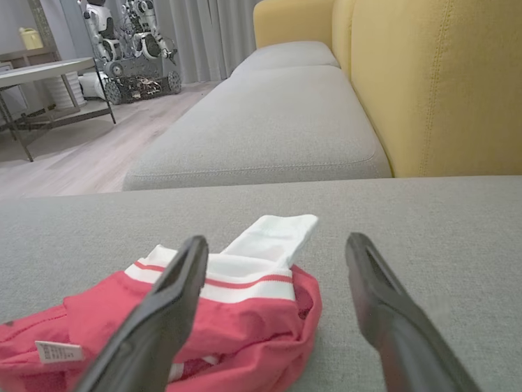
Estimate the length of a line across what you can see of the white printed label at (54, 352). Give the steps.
Actual span ~ 2.8 cm
Opposite edges: (38, 352), (82, 352)
Span in pixels = 82 - 38 = 44 px
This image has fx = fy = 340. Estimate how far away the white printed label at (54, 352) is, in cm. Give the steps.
Distance from the camera = focal length * actual span / span in pixels = 340 * 2.8 / 44 = 21.6 cm
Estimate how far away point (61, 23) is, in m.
3.51
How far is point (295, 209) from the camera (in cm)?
41.2
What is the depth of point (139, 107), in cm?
289.7
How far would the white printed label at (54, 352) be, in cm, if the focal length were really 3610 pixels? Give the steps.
Distance from the camera = focal length * actual span / span in pixels = 3610 * 2.8 / 44 = 229.7 cm
